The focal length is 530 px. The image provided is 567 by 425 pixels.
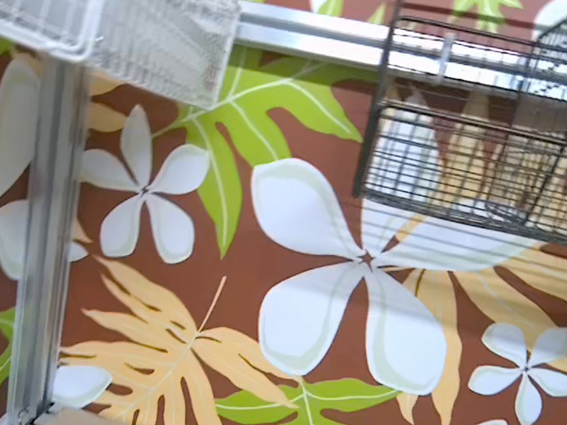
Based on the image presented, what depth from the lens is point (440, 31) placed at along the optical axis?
48.4 cm

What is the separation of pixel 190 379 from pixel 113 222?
17.5 centimetres

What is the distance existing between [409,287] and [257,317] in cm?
14.9

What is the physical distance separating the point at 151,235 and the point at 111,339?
118mm

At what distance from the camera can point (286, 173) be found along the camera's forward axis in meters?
0.523

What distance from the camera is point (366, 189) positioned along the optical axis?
0.461 m

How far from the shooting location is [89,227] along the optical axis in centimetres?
54.6

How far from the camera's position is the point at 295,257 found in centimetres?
52.7

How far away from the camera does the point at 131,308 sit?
0.545m

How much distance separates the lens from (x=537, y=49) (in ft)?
1.553

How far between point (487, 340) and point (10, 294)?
46.5 cm

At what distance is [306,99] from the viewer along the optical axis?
0.516m

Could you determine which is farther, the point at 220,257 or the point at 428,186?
the point at 220,257

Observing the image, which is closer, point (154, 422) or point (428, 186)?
point (428, 186)

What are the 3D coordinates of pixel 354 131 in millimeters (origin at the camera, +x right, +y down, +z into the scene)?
(61, -64, 514)

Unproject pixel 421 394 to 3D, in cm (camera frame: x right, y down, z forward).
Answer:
(13.4, 17.0, 52.2)

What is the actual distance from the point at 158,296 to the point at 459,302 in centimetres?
29.5

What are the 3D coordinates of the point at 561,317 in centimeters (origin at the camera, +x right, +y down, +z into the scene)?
(24.8, 9.3, 50.5)

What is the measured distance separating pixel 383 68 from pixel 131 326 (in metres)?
0.337

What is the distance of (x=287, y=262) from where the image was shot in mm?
528

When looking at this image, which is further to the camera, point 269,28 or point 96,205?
point 96,205
